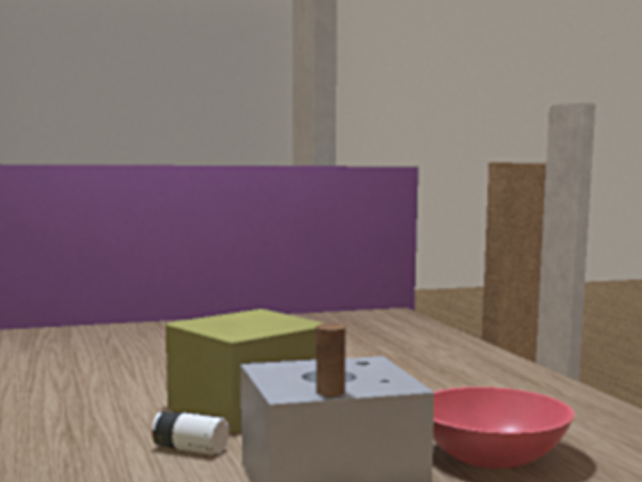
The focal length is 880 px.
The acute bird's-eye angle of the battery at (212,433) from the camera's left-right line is 23 deg.
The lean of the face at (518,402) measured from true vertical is 25 deg.
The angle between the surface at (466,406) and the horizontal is 60 deg.
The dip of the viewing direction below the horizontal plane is 6 deg.
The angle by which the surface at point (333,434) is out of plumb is 0 deg.
